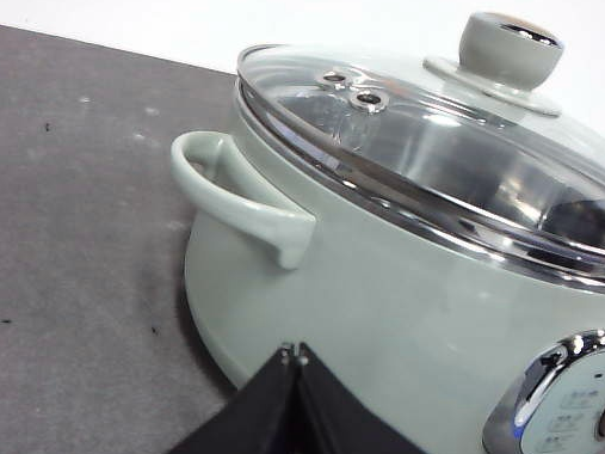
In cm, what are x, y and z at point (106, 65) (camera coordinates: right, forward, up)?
(-22.6, 63.4, 18.6)

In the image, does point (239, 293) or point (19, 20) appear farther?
point (19, 20)

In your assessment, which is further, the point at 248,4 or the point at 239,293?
the point at 248,4

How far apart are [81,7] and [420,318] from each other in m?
0.642

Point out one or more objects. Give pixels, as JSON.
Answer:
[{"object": "clear glass lid", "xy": [428, 154]}]

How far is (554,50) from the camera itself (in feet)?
0.804

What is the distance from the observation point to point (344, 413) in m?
0.093

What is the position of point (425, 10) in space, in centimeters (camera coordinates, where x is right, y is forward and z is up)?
(17.0, 77.0, 29.9)

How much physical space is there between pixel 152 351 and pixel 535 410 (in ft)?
0.609

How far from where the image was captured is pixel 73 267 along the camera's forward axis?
322mm

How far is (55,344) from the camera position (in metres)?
0.270

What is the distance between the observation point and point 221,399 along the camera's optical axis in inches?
10.66

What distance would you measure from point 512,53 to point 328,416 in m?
0.206

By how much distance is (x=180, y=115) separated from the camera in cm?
56.9

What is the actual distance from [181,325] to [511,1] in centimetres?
70.6

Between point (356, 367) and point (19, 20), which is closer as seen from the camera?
point (356, 367)

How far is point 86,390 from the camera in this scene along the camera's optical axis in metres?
0.253

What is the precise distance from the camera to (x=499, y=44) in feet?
0.801
